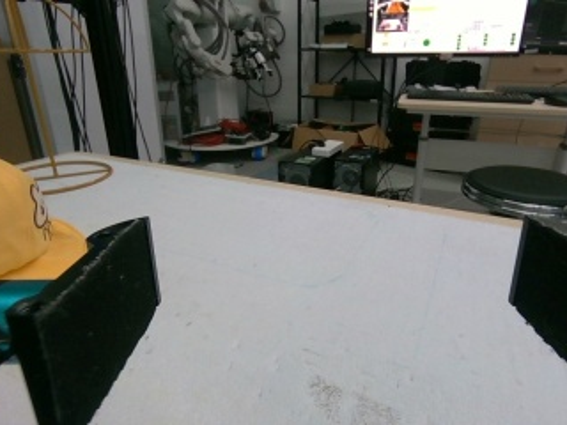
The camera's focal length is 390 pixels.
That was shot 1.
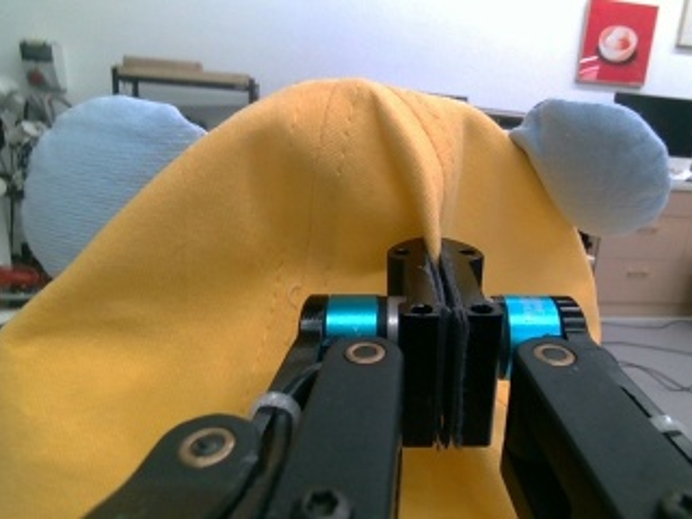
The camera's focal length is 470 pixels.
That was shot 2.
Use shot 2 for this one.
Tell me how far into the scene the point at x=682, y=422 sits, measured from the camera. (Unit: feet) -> 5.9 feet
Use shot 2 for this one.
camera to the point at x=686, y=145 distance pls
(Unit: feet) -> 9.5 feet
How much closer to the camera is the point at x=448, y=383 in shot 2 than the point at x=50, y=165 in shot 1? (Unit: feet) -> 1.8 feet
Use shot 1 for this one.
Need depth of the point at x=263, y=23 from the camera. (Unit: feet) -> 10.7 feet
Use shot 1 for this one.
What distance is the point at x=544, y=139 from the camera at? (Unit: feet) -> 6.8 feet
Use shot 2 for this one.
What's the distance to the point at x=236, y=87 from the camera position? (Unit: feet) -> 8.9 feet
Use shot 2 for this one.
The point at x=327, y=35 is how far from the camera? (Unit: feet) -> 9.2 feet
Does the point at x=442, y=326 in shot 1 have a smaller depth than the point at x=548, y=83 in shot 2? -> yes
